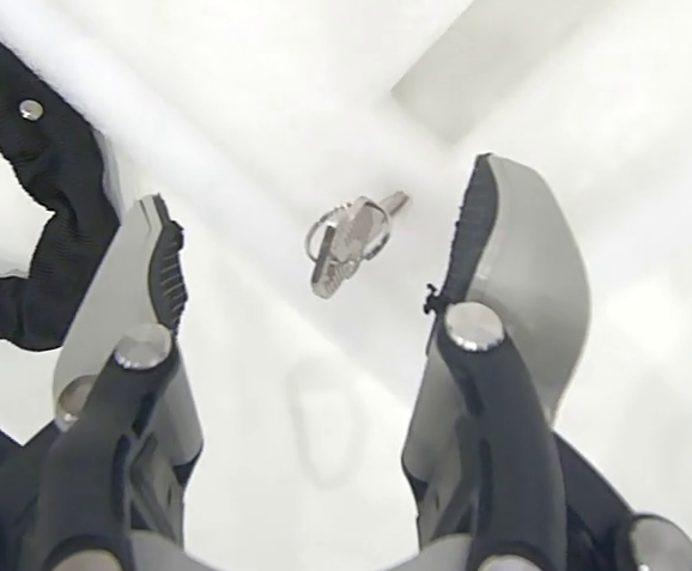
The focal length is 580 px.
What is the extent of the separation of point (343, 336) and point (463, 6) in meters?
0.132

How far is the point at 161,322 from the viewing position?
0.336ft

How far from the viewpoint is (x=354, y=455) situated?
0.260 metres

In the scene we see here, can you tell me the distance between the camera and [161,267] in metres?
0.112

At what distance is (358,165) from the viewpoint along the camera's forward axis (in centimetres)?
15.1

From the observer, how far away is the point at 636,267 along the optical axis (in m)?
0.150

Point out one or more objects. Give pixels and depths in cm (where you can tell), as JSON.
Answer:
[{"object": "ring", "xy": [348, 241]}, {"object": "foam tray", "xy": [653, 11], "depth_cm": 11.4}]

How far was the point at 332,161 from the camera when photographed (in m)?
0.152

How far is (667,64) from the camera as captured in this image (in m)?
0.118

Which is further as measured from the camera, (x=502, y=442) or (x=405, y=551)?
(x=405, y=551)

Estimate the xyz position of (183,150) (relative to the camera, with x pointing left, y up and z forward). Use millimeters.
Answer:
(48, 38, 159)

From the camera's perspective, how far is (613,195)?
0.447 ft

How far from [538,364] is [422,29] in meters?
0.081

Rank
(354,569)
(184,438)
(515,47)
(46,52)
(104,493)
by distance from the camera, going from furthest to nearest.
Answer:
(354,569) → (46,52) → (515,47) → (184,438) → (104,493)

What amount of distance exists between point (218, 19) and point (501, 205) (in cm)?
9.0

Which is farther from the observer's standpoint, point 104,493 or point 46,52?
point 46,52

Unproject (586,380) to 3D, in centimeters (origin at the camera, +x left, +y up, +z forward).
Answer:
(-8.3, -3.3, 20.7)

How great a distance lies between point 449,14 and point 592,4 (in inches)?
1.22
